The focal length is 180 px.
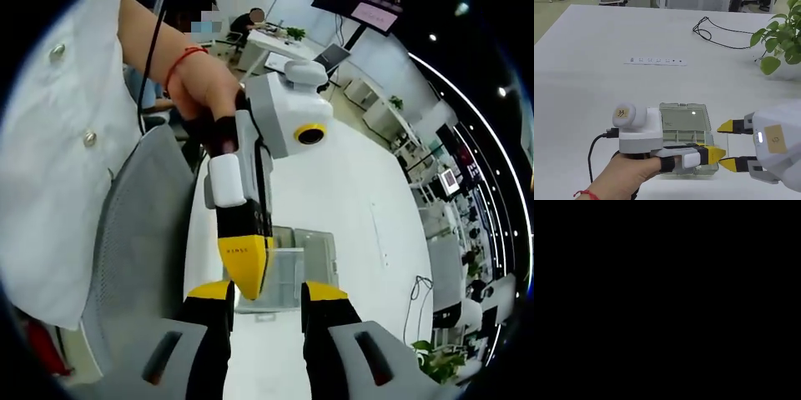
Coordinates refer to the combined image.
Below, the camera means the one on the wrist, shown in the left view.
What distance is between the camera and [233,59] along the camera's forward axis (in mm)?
2388

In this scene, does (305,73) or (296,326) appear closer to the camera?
(305,73)

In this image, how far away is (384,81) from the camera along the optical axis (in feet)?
10.698

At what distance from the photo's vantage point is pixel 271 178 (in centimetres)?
43.8

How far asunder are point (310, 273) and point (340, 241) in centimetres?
15.4

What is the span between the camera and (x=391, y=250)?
1.719 feet

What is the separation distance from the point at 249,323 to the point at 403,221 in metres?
0.791

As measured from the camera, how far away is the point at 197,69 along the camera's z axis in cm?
11.3

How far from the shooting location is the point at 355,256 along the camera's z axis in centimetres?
43.7

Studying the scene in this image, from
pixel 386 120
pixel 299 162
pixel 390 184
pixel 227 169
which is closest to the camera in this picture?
pixel 227 169

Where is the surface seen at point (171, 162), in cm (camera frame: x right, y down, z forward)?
(-16.6, -7.3, 26.7)

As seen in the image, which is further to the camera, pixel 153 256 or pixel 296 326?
pixel 296 326

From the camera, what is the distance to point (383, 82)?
3.305 m

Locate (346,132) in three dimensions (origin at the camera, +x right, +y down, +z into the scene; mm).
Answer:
(395, -357, 770)

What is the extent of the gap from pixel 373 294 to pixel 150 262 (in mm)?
557

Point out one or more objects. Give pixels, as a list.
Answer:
- clear divider [288,270]

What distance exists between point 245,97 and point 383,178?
2.762 feet

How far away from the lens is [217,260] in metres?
0.304
